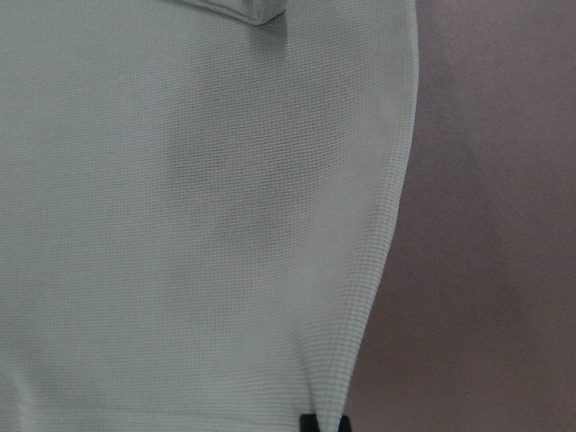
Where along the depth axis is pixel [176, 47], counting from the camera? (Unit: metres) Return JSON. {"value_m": 0.260}
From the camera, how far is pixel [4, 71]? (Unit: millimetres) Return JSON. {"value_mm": 283}
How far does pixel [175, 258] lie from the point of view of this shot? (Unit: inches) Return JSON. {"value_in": 9.7}
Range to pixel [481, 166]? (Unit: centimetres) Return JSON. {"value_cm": 22.2}
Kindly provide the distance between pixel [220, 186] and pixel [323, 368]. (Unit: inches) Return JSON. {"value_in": 5.1}
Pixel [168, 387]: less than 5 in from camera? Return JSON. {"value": false}
